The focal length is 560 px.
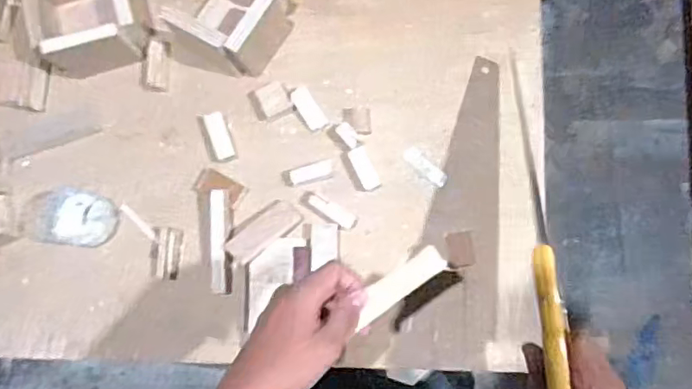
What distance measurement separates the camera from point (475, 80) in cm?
71.2

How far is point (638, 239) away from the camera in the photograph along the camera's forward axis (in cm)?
138.6

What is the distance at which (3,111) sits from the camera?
0.731 meters

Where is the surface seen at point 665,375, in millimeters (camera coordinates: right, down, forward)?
(779, 441, 1326)

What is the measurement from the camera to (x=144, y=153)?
71.8 centimetres

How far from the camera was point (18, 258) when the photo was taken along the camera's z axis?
70.2 centimetres

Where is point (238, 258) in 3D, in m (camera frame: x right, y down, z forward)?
(-0.126, 0.075, 0.667)

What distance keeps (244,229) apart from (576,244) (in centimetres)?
102.9

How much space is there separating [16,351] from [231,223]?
11.92 inches

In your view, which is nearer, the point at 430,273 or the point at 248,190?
the point at 430,273

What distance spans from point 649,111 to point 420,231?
1.040 metres

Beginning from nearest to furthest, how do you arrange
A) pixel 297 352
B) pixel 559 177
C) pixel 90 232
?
pixel 297 352 → pixel 90 232 → pixel 559 177

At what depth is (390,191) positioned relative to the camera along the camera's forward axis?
2.252 ft

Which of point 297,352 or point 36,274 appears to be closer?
point 297,352

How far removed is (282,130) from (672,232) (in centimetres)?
112.7

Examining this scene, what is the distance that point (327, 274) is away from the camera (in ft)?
1.564

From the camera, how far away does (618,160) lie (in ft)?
4.640

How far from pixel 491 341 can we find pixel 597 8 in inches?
45.51

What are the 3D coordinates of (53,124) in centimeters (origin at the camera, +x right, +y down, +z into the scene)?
(-36.8, -8.8, 72.8)

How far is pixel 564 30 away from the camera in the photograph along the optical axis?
1487mm

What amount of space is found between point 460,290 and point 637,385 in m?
0.963

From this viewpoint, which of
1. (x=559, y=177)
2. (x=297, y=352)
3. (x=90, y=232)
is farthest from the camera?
(x=559, y=177)
